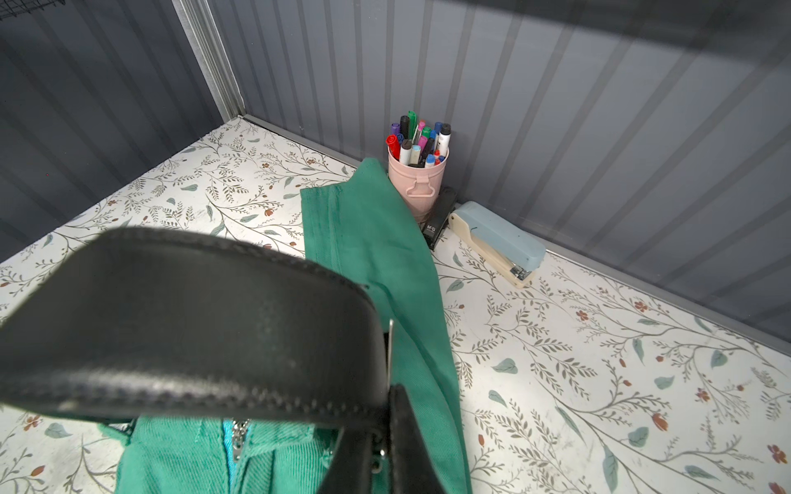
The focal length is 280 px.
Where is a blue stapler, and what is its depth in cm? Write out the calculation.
Position in the image: (506, 245)
Opposite edges: (461, 206), (534, 270)
Apparent size = sqrt((534 - 461)^2 + (270 - 206)^2) = 97 px
True size: about 13.9 cm
Distance from the camera = focal length * true size / apparent size = 280 * 13.9 / 97 = 40.1 cm
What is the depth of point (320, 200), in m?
0.502
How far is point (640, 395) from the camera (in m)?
0.338
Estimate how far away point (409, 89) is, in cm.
44.9
